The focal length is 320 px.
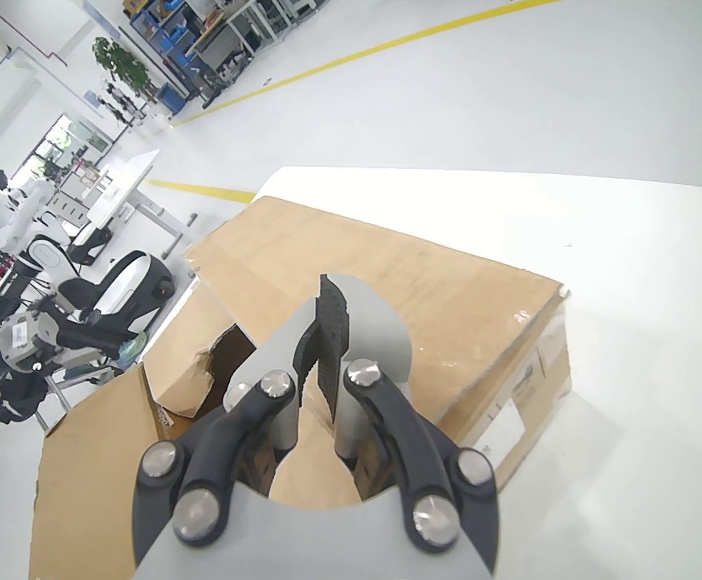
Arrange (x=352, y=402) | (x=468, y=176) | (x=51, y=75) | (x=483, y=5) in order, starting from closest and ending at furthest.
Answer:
(x=352, y=402)
(x=468, y=176)
(x=483, y=5)
(x=51, y=75)

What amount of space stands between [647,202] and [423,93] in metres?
1.74

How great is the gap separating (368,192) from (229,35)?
5670mm

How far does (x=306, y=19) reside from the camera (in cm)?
396.9

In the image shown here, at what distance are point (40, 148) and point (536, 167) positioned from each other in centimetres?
764.2

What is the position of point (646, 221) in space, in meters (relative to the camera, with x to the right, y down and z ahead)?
(0.262, -0.061, 0.288)

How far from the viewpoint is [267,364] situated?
9.3cm

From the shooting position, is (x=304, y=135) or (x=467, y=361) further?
(x=304, y=135)

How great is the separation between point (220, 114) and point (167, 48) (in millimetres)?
2238

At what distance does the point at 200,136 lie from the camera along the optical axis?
3.92 metres

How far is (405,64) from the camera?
199.4cm

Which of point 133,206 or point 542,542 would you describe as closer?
point 542,542

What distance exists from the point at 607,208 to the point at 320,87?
2.77 metres

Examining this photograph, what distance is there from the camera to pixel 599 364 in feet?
0.83

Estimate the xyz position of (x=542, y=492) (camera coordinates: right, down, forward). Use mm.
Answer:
(141, 149, 231)

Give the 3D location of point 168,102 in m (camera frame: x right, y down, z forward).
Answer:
(-3.276, -3.342, 5.378)

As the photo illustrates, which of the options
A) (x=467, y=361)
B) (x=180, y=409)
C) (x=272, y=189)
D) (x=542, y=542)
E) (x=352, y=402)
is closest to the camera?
(x=352, y=402)

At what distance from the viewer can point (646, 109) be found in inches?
40.46

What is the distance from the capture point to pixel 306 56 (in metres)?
3.16

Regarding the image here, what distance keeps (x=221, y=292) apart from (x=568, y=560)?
0.31 meters

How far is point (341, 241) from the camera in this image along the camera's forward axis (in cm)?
22.9

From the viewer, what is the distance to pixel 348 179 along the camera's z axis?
22.78 inches

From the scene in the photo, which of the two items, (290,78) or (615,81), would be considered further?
(290,78)
